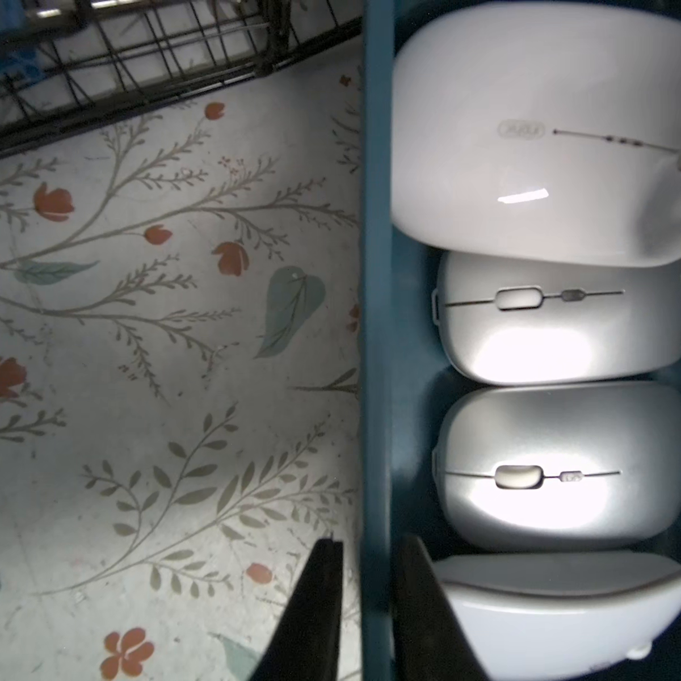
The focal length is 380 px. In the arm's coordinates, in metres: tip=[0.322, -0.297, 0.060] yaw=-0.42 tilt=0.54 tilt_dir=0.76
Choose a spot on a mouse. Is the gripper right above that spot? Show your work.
Mouse: pixel (560, 464)
Where the gripper would land: (361, 555)
Gap right in the picture ≈ 0.072 m
Gap up in the picture ≈ 0.013 m
Picture right, in the arm's axes = (cos(yaw), sin(yaw)) = (cos(-0.42), sin(-0.42)) = (0.913, -0.408)
Picture up, in the arm's axes = (-sin(yaw), cos(yaw)) = (0.408, 0.913)
Move = gap right × picture right + gap up × picture up = 0.072 × (0.913, -0.408) + 0.013 × (0.408, 0.913) = (0.071, -0.018) m
Target = tip + move = (0.322, -0.297) + (0.071, -0.018) = (0.393, -0.315) m
Distance to move = √(0.071² + (-0.018)²) = 0.073 m
Lined up (within 0.02 m)? 0.073 ≥ 0.02, so no
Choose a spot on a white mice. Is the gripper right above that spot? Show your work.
White mice: pixel (575, 117)
Where the gripper would land: (361, 555)
Gap right in the picture ≈ 0.056 m
Gap up in the picture ≈ 0.105 m
Picture right, in the arm's axes = (cos(yaw), sin(yaw)) = (cos(-0.42), sin(-0.42)) = (0.913, -0.408)
Picture up, in the arm's axes = (-sin(yaw), cos(yaw)) = (0.408, 0.913)
Move = gap right × picture right + gap up × picture up = 0.056 × (0.913, -0.408) + 0.105 × (0.408, 0.913) = (0.094, 0.073) m
Target = tip + move = (0.322, -0.297) + (0.094, 0.073) = (0.416, -0.224) m
Distance to move = √(0.094² + 0.073²) = 0.119 m
Lined up (within 0.02 m)? 0.119 ≥ 0.02, so no
